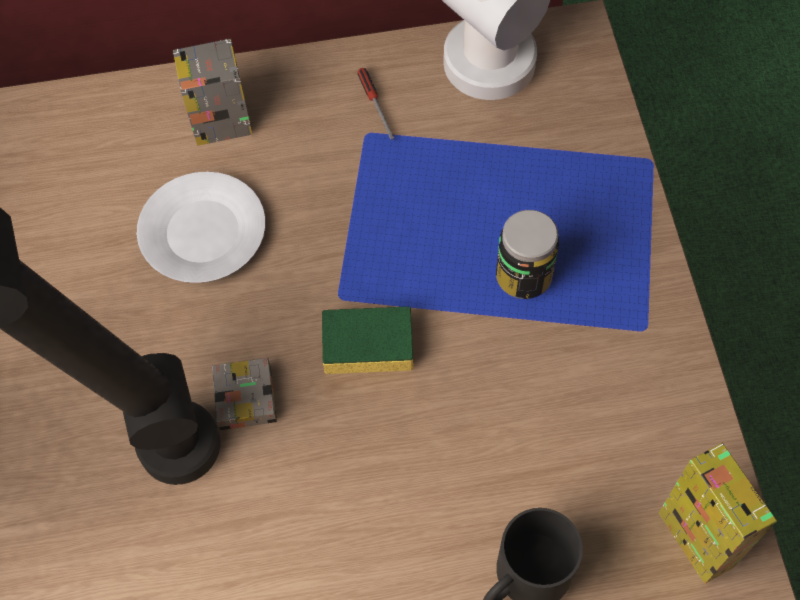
The estimated distance from point (x=132, y=190) to the sponge at (x=367, y=340) is 0.40 m.
Straight-line distance, the mug at (x=537, y=557) to the screwdriver at (x=373, y=96): 0.66 m.
The box at (x=715, y=513) lies at a distance from point (x=302, y=86) of about 0.81 m.
The box at (x=715, y=513) appears at a camera distance of 1.18 m.
Straight-line distance, point (x=119, y=324) to point (x=376, y=417): 0.34 m.
The estimated depth of the screwdriver at (x=373, y=96) from the camera is 1.60 m.
The camera depth at the sponge at (x=367, y=340) is 1.40 m.
